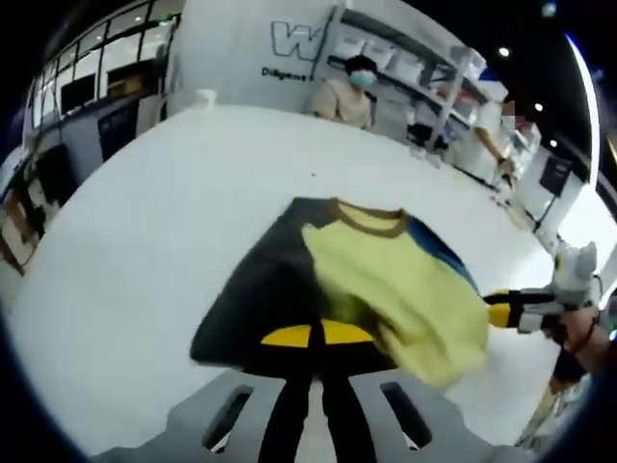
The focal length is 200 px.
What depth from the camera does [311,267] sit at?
208 mm

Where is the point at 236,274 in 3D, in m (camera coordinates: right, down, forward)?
(-0.075, 0.042, 0.189)

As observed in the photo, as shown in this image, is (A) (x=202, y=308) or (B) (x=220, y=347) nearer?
(B) (x=220, y=347)

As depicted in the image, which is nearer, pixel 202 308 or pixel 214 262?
pixel 202 308

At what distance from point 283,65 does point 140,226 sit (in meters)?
2.48

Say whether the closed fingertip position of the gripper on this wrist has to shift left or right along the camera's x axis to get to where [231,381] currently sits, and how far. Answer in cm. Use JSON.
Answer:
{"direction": "left", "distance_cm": 2.6}

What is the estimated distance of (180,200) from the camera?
0.815ft

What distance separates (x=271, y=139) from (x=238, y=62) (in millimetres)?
2118

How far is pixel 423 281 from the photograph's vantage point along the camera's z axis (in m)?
0.24

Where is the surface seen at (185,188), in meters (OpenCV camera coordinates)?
(-0.197, -0.067, 0.269)

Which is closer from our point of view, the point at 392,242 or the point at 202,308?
the point at 202,308

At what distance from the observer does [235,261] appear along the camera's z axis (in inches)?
8.14

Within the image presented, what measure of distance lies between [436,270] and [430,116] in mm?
2934

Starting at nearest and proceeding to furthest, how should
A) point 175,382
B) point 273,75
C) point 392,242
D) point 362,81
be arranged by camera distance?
1. point 175,382
2. point 392,242
3. point 362,81
4. point 273,75

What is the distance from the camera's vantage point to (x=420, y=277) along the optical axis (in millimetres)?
248

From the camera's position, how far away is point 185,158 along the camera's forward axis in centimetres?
33.1

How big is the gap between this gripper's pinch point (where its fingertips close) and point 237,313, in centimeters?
7.3

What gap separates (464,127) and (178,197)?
133.15 inches

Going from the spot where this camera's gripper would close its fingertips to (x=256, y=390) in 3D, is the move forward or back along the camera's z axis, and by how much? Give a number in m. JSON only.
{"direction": "back", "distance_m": 0.073}

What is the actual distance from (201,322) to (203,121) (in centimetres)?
61.7

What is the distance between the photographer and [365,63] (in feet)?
3.11

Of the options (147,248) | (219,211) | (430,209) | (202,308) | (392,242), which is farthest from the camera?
(430,209)

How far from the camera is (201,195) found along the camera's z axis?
0.873 feet

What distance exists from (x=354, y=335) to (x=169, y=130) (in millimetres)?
638

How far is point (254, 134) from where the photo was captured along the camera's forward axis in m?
0.49

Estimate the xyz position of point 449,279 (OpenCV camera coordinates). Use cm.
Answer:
(19.6, 6.8, 24.1)

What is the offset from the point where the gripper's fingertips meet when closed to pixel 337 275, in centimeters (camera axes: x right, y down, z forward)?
(2.9, -0.4, 8.8)
